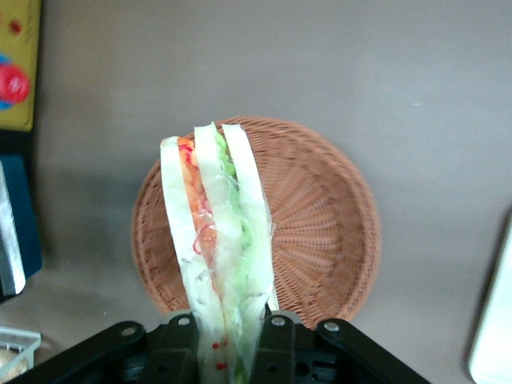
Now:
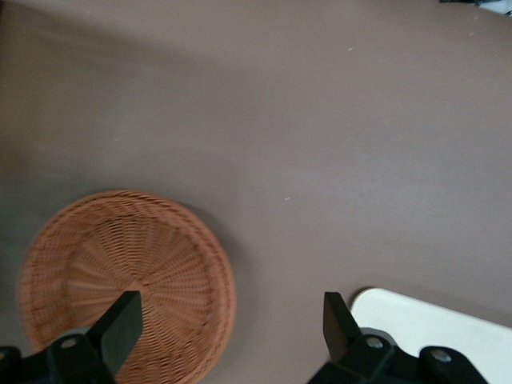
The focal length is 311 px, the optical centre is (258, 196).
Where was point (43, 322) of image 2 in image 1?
[163, 281]
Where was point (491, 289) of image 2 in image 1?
out of view
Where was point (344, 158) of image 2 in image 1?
[489, 38]
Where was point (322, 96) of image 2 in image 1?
out of view
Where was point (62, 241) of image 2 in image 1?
hidden
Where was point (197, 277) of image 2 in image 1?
[321, 212]
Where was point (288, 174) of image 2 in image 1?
[415, 73]
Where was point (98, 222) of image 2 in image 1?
hidden
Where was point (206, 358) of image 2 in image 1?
[351, 298]
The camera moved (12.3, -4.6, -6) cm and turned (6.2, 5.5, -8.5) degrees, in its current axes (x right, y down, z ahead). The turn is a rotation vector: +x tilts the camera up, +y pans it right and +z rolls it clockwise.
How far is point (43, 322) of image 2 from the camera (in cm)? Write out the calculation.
In image 1: (163, 281)
Lens distortion: small
Corrected for the turn = (163, 281) rotated by (-6.2, -5.5, 8.5) degrees = (110, 304)
Parallax in x = 110 - 43 = 67 px
Pixels from centre = 110 - 258 = -148 px
Depth = (focal length * move right - pixels from centre * move ahead) / parallax = (311 * 12.3 - (-148) * (-6)) / 67 = (3825.3 - 888) / 67 = 2937.3 / 67 = 43.8 cm
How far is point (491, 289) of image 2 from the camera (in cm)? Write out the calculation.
In image 1: out of view, so can't triangulate
Estimated depth: about 45.5 cm
